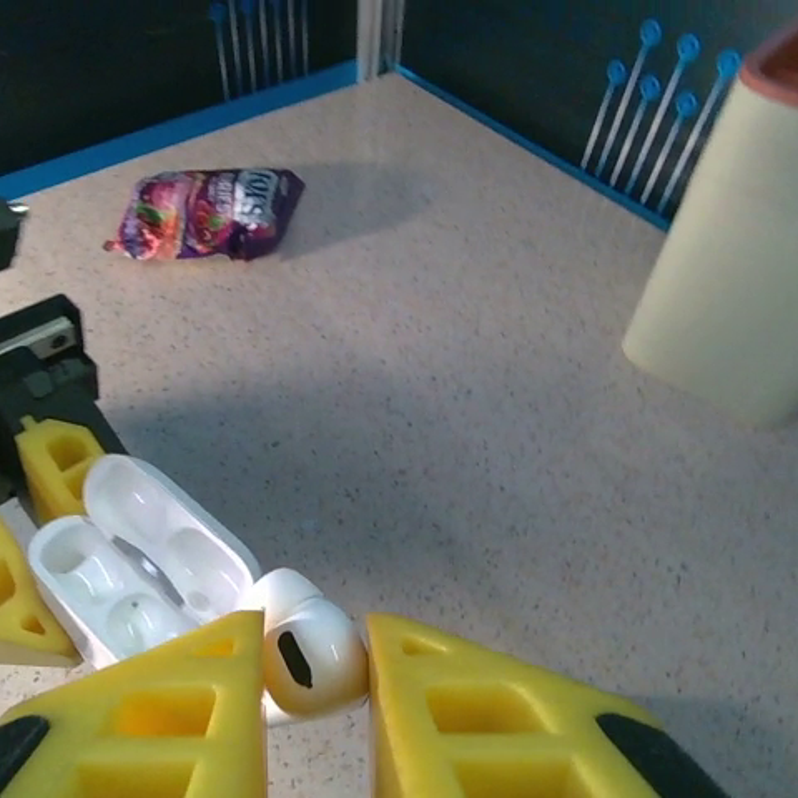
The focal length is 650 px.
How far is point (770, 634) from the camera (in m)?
0.348
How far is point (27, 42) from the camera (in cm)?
60.8
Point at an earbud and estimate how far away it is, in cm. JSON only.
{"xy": [315, 660], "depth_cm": 8.5}
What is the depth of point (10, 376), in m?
0.196
